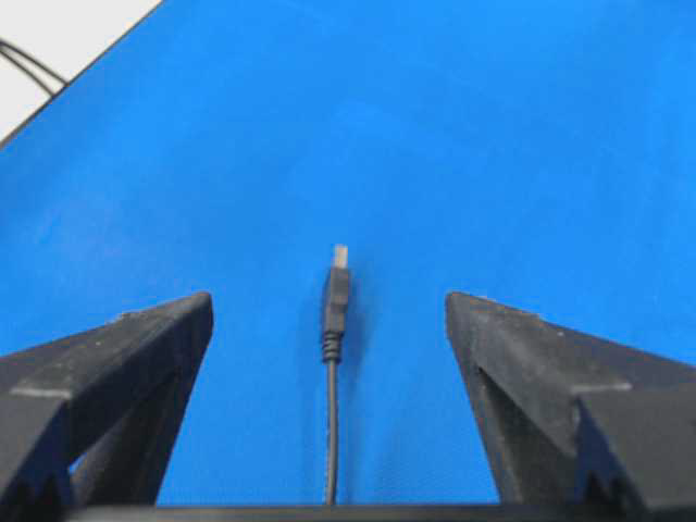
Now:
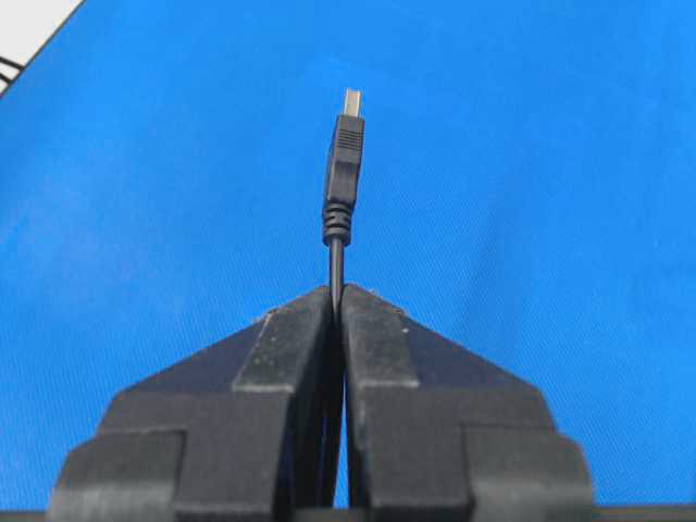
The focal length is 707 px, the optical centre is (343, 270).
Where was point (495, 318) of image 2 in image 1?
hidden
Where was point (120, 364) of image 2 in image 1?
hidden
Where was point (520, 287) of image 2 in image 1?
hidden
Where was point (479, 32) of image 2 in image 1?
[495, 93]
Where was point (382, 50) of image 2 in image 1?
[405, 100]
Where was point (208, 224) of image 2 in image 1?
[231, 238]
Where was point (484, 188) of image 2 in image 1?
[496, 230]
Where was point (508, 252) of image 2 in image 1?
[517, 290]
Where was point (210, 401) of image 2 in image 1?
on the gripper
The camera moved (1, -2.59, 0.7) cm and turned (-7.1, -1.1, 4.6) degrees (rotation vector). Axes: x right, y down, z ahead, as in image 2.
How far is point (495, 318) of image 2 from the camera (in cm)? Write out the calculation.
Match in image 1: hidden, so can't triangulate
Estimated depth ≈ 25.6 cm
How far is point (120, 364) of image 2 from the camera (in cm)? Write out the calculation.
Match in image 1: hidden, so can't triangulate
Estimated depth ≈ 23.7 cm
